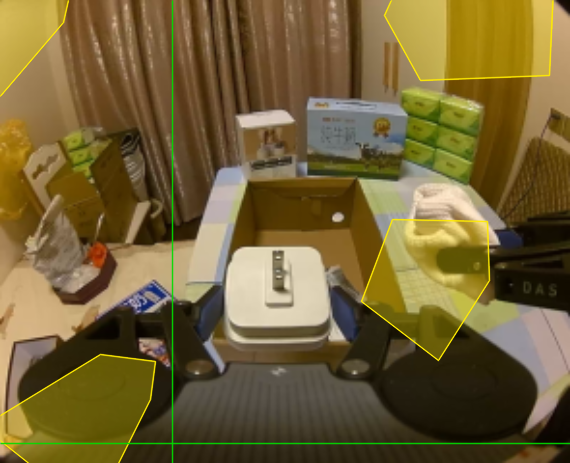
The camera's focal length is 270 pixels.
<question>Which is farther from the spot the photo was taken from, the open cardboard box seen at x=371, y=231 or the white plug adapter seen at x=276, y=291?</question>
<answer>open cardboard box</answer>
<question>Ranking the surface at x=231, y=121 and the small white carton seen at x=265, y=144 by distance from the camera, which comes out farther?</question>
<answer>surface at x=231, y=121</answer>
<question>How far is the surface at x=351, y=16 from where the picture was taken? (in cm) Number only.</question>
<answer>112</answer>
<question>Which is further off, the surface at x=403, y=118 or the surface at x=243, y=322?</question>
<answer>surface at x=403, y=118</answer>
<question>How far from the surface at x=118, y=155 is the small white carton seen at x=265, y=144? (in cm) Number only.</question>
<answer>94</answer>
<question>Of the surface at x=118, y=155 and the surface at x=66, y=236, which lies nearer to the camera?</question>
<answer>surface at x=66, y=236</answer>
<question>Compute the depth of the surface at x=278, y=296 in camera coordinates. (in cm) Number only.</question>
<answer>13</answer>
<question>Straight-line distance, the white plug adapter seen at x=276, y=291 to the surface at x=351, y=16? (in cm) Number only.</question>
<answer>163</answer>
